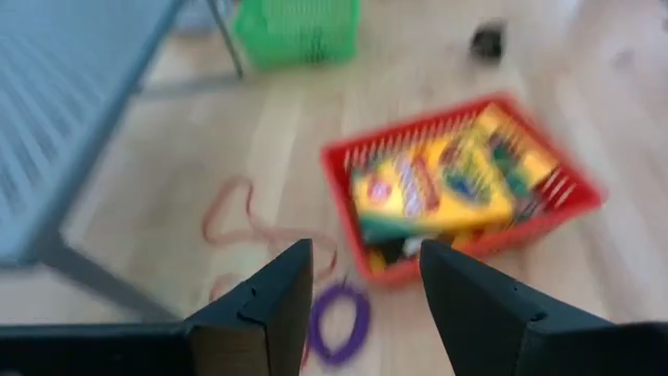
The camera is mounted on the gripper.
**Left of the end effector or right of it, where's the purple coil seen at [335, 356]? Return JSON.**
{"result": "left"}

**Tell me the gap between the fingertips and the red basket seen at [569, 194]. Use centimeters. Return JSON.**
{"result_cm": 17.7}

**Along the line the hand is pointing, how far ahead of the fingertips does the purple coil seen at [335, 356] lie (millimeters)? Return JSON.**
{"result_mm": 73}

